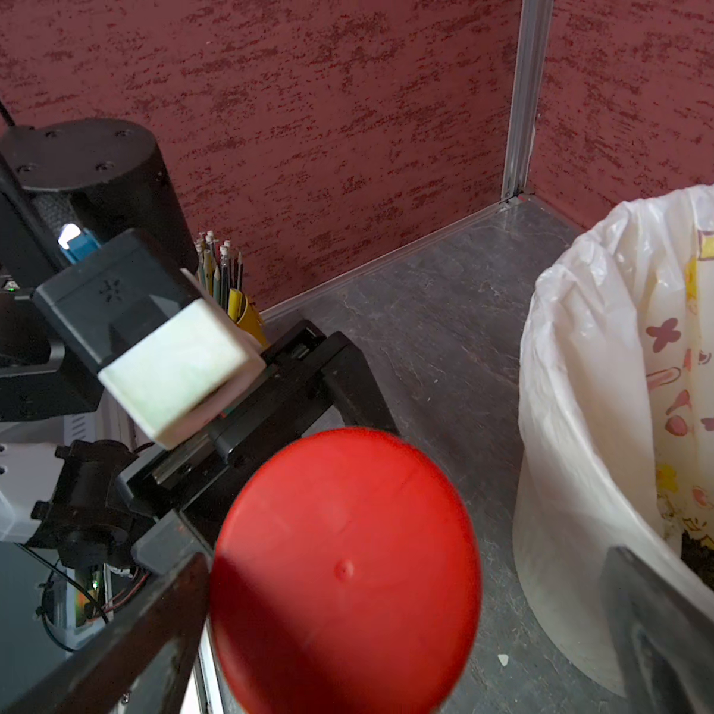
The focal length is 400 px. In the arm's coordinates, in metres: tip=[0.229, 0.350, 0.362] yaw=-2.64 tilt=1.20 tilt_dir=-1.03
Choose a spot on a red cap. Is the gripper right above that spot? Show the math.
Red cap: pixel (347, 561)
Where the gripper would land: (404, 577)
Offset right in the picture ≈ -0.012 m
Offset up in the picture ≈ 0.001 m
Picture right, in the arm's axes = (cos(yaw), sin(yaw)) = (cos(-2.64), sin(-2.64)) = (-0.877, -0.481)
Picture up, in the arm's axes = (-sin(yaw), cos(yaw)) = (0.481, -0.877)
Move = offset right * picture right + offset up * picture up = -0.012 * (-0.877, -0.481) + 0.001 * (0.481, -0.877) = (0.011, 0.005) m
New position = tip + move = (0.229, 0.350) + (0.011, 0.005) = (0.240, 0.355) m
Length of the move = sqrt(0.011^2 + 0.005^2) = 0.012 m
Lined up (within 0.02 m)? 0.012 < 0.02, so yes
